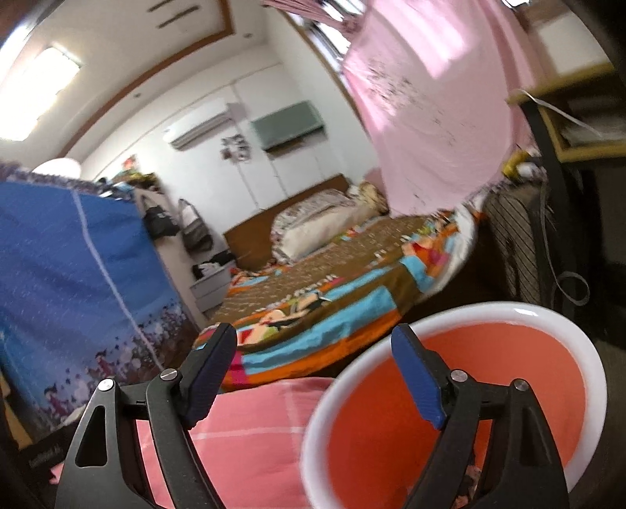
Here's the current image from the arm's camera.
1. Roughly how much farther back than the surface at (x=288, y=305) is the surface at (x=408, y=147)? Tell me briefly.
Approximately 0.33 m.
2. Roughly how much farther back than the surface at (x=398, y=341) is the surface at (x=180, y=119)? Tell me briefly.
Approximately 1.98 m.
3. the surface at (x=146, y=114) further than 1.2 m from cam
Yes
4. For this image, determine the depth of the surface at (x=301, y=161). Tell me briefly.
About 2.44 m from the camera.
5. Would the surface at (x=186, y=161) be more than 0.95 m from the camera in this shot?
Yes
